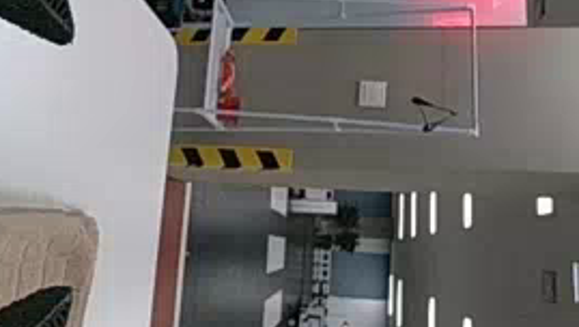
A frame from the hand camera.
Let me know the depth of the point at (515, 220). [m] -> 4.651 m.
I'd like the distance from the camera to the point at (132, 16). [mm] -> 523 mm.
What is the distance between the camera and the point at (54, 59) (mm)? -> 388 mm.
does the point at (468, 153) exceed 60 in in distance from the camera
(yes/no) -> Yes.
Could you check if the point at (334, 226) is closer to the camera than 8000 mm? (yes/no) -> No.
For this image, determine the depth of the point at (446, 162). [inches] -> 83.2 in.
